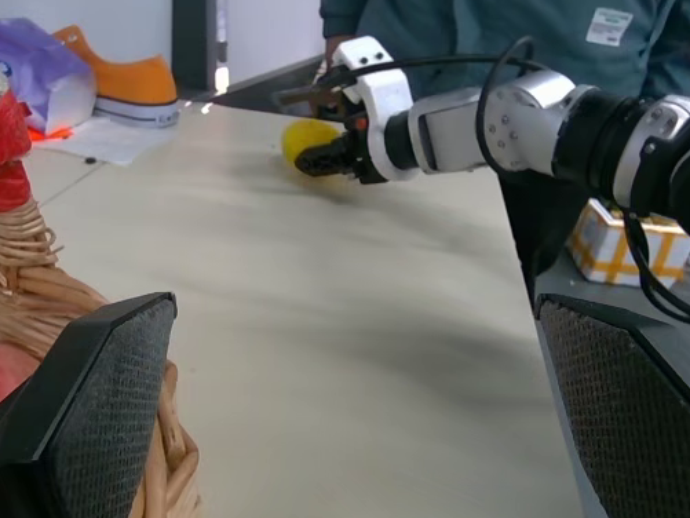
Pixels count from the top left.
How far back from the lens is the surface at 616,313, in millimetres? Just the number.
86
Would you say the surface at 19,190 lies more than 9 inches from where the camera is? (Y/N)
N
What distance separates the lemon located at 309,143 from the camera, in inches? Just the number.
20.5
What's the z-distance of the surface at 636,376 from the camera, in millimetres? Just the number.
74
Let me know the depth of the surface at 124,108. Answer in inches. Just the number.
24.0
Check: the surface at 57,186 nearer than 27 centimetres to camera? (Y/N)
N
